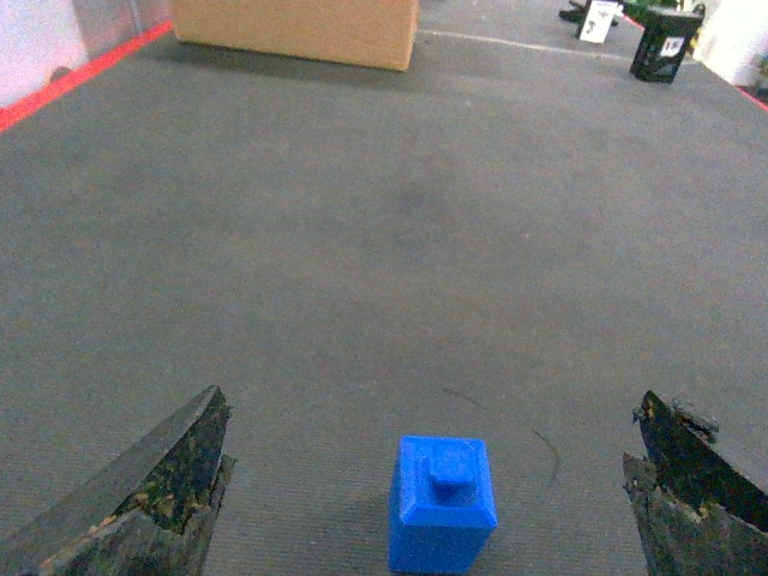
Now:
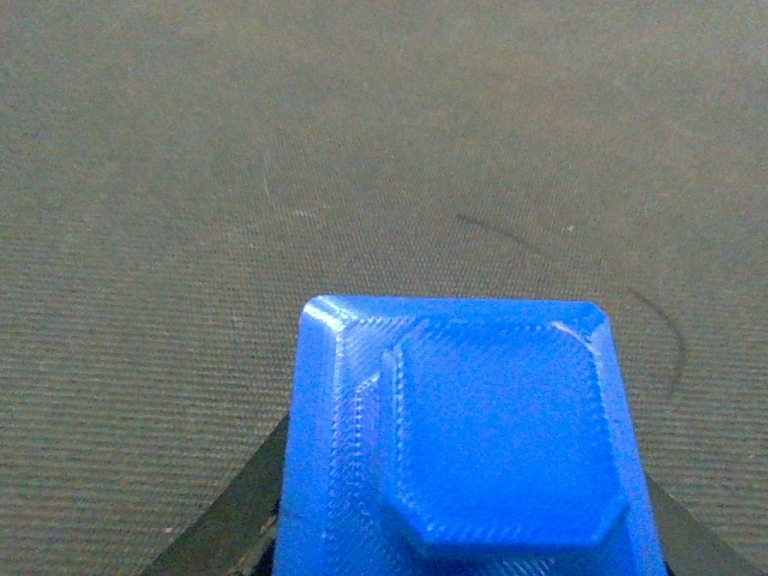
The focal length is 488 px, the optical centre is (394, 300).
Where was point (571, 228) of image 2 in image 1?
[504, 396]
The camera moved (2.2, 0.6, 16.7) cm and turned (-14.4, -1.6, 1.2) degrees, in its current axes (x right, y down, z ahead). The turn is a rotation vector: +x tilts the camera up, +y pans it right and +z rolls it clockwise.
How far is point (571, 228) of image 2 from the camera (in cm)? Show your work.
Same point in image 1: (504, 396)
Lens distortion: small
With the camera's turn undone = (504, 396) rotated by (14.4, 1.6, -1.2) degrees = (517, 270)
Shift in x = 517 - 571 = -54 px
Pixels from centre = 517 - 394 = 123 px
Depth = (focal length · move right - pixels from centre · move ahead) / shift = (488 · 2.2 - 123 · 16.7) / (-54) = (1073.6 - 2054.1) / (-54) = -980.5 / (-54) = 18.2 cm
